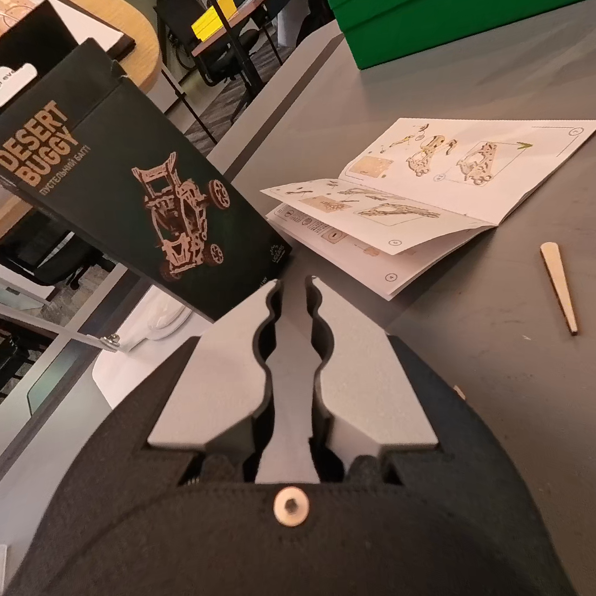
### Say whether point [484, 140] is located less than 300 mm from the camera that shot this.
yes

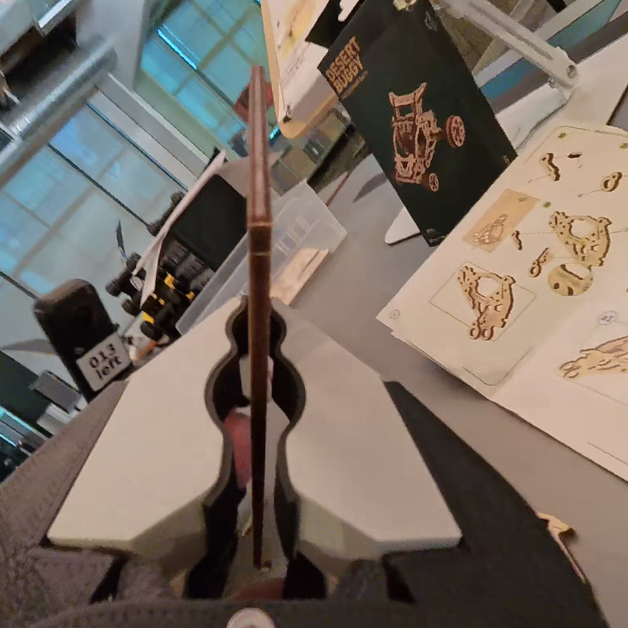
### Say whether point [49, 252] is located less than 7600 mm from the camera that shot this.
yes

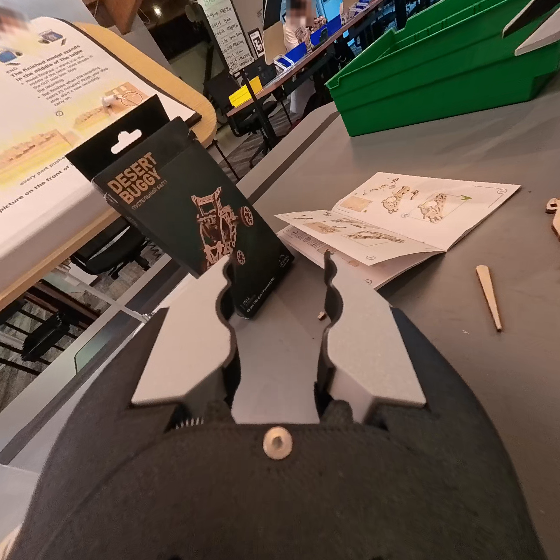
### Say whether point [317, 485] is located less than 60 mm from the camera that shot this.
yes

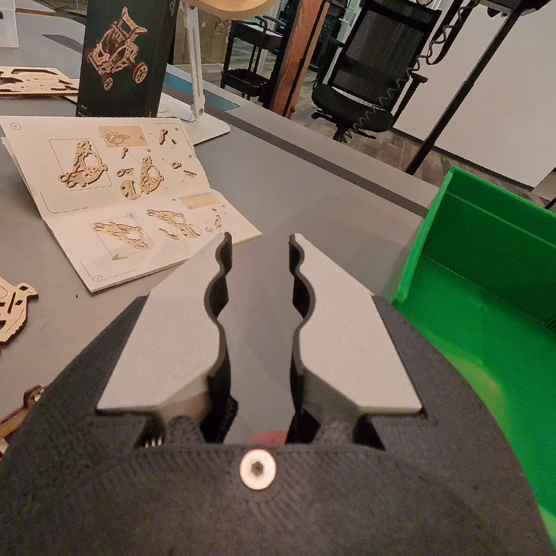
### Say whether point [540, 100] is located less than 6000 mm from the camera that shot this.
yes

